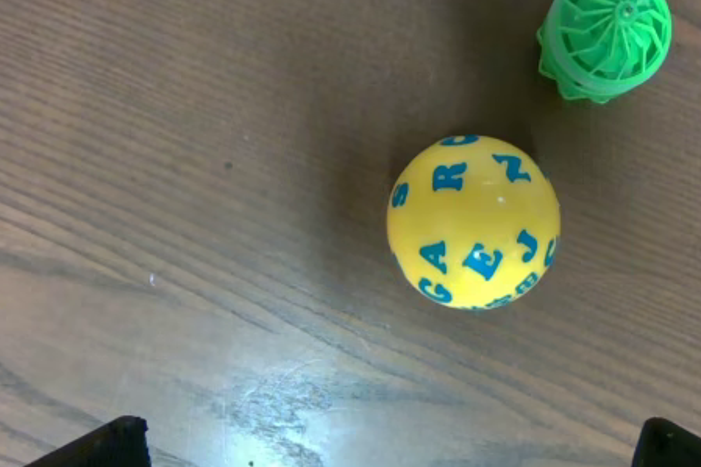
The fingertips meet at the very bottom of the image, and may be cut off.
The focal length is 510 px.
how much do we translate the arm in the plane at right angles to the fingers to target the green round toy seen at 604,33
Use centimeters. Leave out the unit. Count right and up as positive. [+8.9, +6.7]
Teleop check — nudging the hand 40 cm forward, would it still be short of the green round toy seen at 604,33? No.
